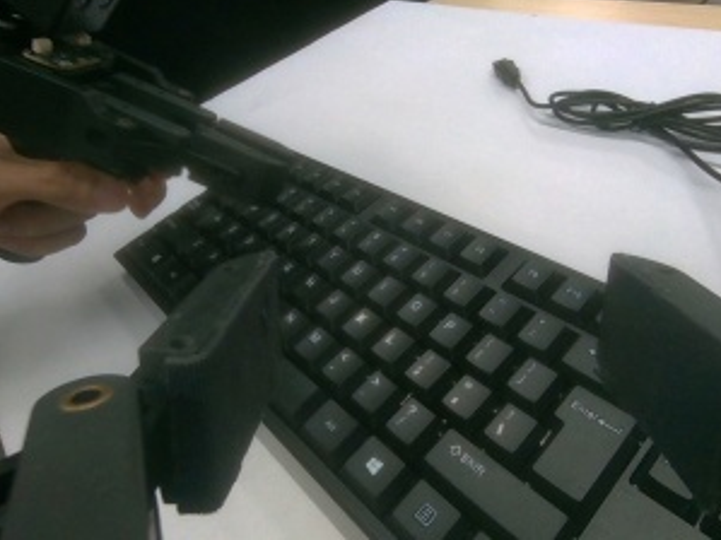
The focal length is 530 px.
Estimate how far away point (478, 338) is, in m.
0.204
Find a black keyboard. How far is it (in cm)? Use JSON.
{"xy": [444, 413], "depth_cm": 18.5}
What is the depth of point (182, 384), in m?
0.067
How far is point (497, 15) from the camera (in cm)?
49.6
